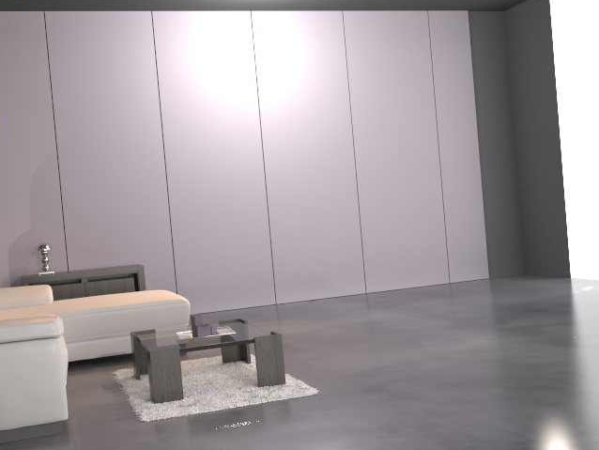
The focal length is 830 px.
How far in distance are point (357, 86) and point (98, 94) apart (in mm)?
2671

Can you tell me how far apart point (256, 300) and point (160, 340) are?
3796mm

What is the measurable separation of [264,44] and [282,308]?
8.84 feet

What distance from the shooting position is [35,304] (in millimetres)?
6108

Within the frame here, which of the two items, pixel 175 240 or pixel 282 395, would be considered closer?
pixel 282 395

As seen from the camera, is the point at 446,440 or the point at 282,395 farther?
the point at 282,395

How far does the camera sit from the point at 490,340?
530 cm

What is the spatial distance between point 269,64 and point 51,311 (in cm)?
392

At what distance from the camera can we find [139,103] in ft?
26.7

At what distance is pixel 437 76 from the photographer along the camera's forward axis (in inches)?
359

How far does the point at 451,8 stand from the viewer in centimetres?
909

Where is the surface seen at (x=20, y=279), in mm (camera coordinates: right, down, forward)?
(-2591, 506, 7792)

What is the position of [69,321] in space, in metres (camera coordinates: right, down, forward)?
(-1.53, 0.64, 5.58)

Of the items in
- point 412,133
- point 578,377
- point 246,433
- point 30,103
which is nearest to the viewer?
point 246,433

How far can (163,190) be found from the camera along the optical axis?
8198mm

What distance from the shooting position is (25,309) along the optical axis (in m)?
5.81

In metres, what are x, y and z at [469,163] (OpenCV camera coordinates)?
(1.90, -0.68, 9.23)

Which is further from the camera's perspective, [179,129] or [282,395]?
[179,129]

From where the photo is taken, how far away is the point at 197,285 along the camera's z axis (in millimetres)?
8292

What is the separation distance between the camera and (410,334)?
581cm

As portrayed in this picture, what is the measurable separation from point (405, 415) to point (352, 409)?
30 cm

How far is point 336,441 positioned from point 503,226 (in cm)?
649

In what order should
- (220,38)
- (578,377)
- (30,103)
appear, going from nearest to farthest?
(578,377)
(30,103)
(220,38)
